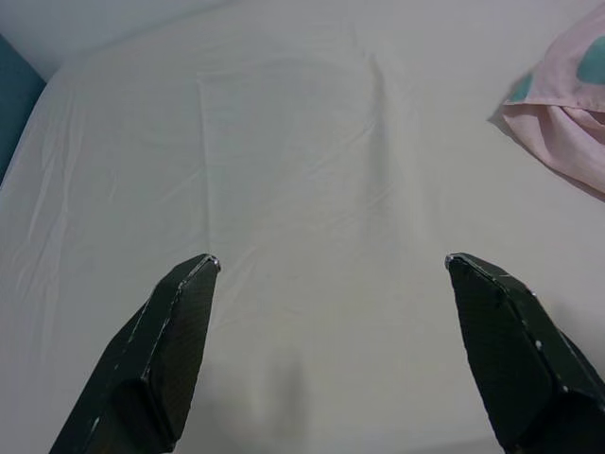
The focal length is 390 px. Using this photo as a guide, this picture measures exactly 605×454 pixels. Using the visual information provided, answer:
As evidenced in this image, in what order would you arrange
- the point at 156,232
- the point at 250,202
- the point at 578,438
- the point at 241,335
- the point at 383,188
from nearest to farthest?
the point at 578,438
the point at 241,335
the point at 383,188
the point at 250,202
the point at 156,232

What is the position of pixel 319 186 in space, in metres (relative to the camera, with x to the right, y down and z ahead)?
(0.014, -0.050, 0.429)

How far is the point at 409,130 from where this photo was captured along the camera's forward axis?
1.455ft

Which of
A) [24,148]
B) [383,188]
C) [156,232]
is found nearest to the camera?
[383,188]

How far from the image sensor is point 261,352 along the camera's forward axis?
0.340m

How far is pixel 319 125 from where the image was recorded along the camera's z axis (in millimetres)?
488

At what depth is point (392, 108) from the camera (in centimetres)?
47.3

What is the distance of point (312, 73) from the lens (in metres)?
0.562

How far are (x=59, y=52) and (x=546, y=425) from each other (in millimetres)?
1061

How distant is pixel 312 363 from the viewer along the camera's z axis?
1.063ft

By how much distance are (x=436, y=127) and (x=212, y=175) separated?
10.88 inches

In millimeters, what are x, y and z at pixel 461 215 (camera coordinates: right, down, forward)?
(148, -16, 367)

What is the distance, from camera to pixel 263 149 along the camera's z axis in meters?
0.489

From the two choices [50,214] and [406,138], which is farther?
[50,214]

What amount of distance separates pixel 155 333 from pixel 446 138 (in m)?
0.413

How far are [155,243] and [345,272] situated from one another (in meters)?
0.249

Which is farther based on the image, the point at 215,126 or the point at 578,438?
the point at 215,126

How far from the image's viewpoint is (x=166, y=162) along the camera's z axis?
0.543 meters

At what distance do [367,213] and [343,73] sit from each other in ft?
0.835

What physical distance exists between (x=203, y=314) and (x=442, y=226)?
12.22 inches

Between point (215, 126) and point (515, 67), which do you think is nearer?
point (515, 67)

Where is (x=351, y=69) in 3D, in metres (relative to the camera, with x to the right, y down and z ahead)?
(0.063, -0.231, 0.545)

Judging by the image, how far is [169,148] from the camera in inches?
21.94
